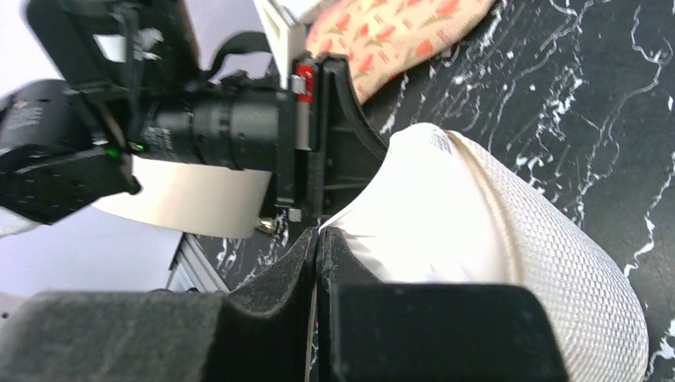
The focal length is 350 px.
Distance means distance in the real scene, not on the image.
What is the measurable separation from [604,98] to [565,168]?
65mm

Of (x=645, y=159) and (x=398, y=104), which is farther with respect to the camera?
(x=398, y=104)

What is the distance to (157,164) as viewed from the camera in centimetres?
41.2

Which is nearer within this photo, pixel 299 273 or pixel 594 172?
pixel 299 273

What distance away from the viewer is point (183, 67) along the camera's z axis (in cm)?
19.6

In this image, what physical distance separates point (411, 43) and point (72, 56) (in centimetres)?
34.4

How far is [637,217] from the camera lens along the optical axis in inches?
9.99

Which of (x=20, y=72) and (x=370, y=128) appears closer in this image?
(x=370, y=128)

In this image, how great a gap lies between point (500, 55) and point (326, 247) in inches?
13.65

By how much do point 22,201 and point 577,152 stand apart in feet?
1.322

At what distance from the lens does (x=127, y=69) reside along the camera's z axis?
0.184 m

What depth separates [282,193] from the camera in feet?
0.718

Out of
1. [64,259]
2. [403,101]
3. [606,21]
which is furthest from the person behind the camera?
[64,259]

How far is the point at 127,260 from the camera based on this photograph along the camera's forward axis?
73.0 centimetres

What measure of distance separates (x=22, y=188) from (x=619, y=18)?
460mm

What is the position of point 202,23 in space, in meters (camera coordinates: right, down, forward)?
(-0.256, -0.317, 0.660)

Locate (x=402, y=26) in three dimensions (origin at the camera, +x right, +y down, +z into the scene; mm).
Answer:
(80, -204, 432)

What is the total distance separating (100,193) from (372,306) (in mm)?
241

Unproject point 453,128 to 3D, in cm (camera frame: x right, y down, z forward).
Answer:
(12.7, -6.8, 38.1)

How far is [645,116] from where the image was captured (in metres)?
0.266

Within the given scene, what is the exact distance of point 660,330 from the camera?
0.231m

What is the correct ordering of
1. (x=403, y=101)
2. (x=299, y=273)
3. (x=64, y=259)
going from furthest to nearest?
(x=64, y=259) > (x=403, y=101) > (x=299, y=273)

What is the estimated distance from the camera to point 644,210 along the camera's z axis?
252 mm
